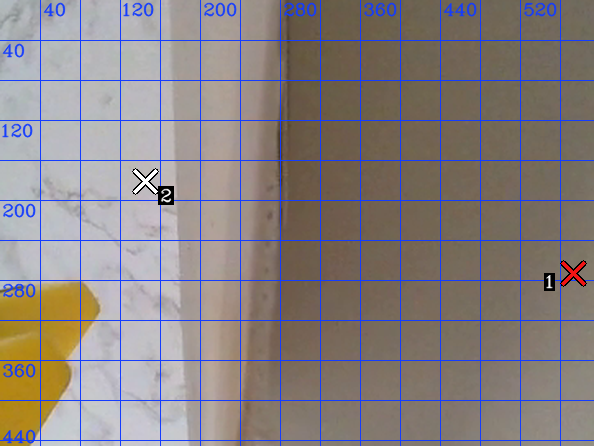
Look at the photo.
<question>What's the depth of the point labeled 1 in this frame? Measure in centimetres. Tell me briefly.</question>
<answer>Somewhere near 18.4 cm.</answer>
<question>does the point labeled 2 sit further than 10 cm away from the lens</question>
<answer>Yes</answer>
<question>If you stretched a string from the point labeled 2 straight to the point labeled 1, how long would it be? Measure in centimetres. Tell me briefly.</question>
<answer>Best guess: 20.2 cm.</answer>
